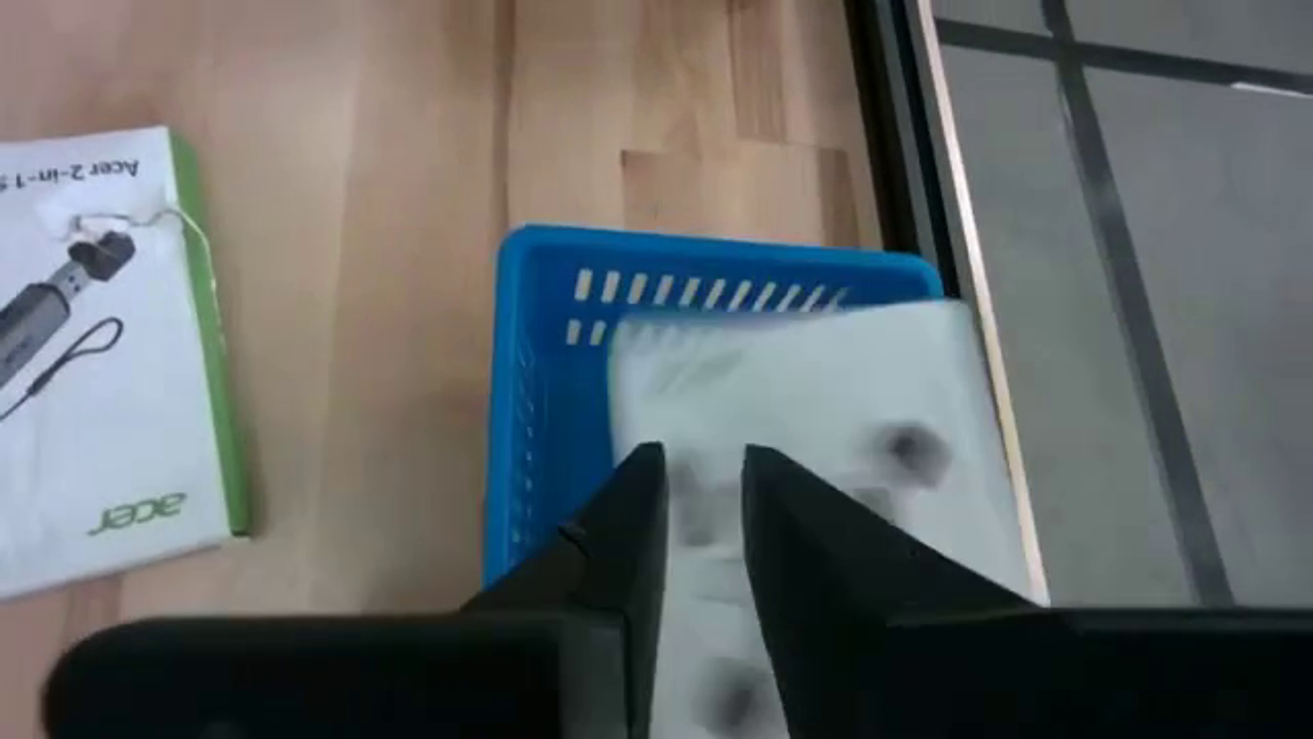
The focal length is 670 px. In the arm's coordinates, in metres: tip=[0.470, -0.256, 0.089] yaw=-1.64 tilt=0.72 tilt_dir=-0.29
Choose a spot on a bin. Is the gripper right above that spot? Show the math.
Bin: at (554, 391)
Spot straight below the gripper: (625, 534)
Offset right in the picture ~ -0.024 m
Offset up in the picture ~ 0.039 m
Picture right, in the arm's axes = (cos(yaw), sin(yaw)) = (cos(-1.64), sin(-1.64)) = (-0.069, -0.998)
Picture up, in the arm's axes = (-sin(yaw), cos(yaw)) = (0.998, -0.069)
Move = offset right * picture right + offset up * picture up = -0.024 * (-0.069, -0.998) + 0.039 * (0.998, -0.069) = (0.041, 0.021) m
Goal = tip + move = (0.470, -0.256) + (0.041, 0.021) = (0.511, -0.235) m
Distance to move = sqrt(0.041**2 + 0.021**2) = 0.046 m
Lined up (within 0.02 m)? 0.046 >= 0.02, so no
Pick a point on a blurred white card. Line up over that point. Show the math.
Blurred white card: at (862, 411)
Spot straight below the gripper: (625, 534)
Offset right in the picture ~ 0.056 m
Offset up in the picture ~ 0.029 m
Picture right, in the arm's axes = (cos(yaw), sin(yaw)) = (cos(-1.64), sin(-1.64)) = (-0.069, -0.998)
Picture up, in the arm's axes = (-sin(yaw), cos(yaw)) = (0.998, -0.069)
Move = offset right * picture right + offset up * picture up = 0.056 * (-0.069, -0.998) + 0.029 * (0.998, -0.069) = (0.025, -0.058) m
Goal = tip + move = (0.470, -0.256) + (0.025, -0.058) = (0.495, -0.314) m
Distance to move = sqrt(0.025**2 + (-0.058)**2) = 0.063 m
Lined up already (within 0.02 m)? 0.063 >= 0.02, so no
